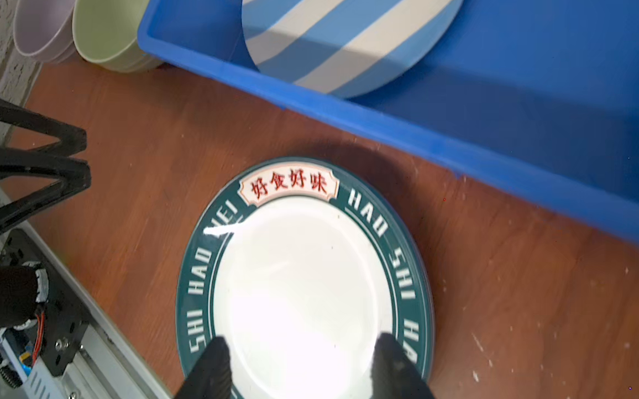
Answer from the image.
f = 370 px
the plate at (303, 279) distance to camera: 301 mm
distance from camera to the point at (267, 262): 317 mm
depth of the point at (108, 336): 401 mm
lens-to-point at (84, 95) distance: 480 mm
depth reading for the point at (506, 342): 247 mm
